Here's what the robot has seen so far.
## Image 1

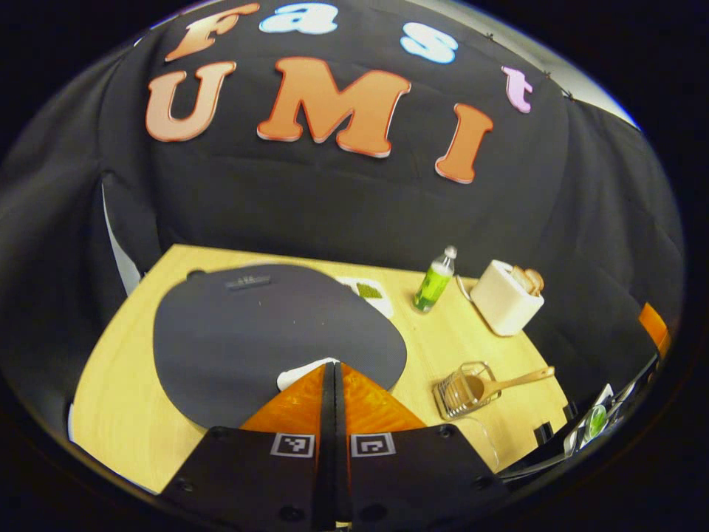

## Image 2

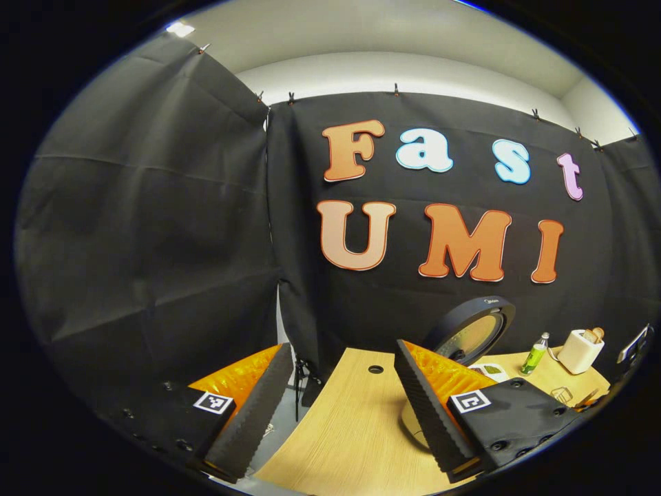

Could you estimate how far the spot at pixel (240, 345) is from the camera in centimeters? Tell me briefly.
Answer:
71.1 cm, roughly.
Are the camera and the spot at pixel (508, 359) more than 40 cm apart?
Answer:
yep
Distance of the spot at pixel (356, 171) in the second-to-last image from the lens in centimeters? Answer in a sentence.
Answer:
I'd estimate 57.7 cm.
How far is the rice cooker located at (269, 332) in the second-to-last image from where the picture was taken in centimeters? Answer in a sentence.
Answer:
I'd say 17.6 cm.
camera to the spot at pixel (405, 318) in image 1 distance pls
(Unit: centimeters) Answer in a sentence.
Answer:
That's 52.1 cm.
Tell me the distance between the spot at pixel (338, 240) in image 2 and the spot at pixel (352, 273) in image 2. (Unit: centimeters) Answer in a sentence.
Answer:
They're about 17.0 cm apart.
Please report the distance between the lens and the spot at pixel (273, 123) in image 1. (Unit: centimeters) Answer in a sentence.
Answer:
It's 46.2 cm away.
